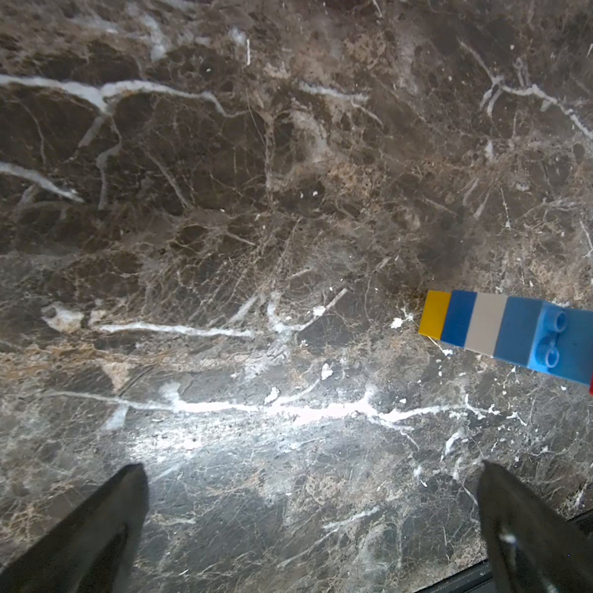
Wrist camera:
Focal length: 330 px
The fingertips would draw level with the blue lego brick at (462, 299) after a forward move of 11.9 centimeters.
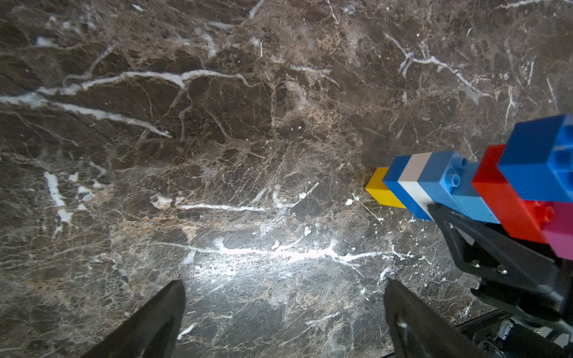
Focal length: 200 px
The fingertips would draw level with the joined blue brick at (440, 177) after a forward move of 8.0 centimeters.
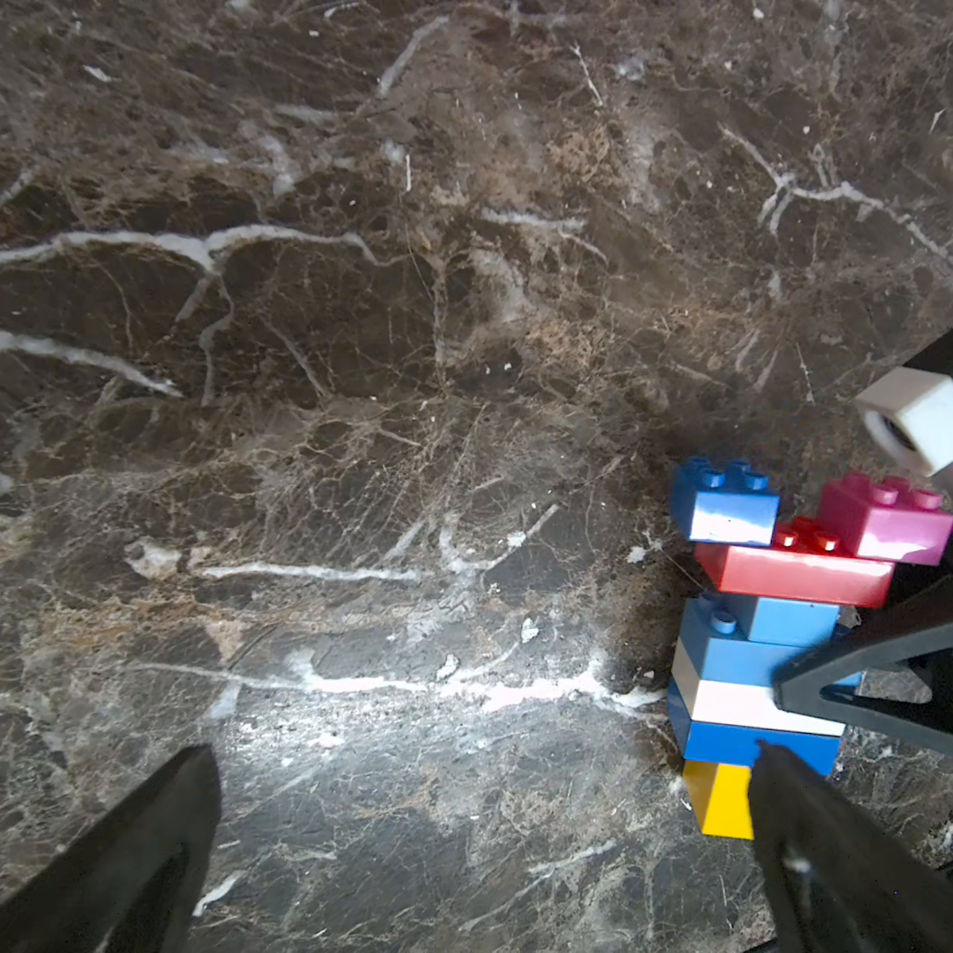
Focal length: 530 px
The fingertips would draw level with the blue lego brick at (724, 507) after a forward move of 11.2 centimeters.
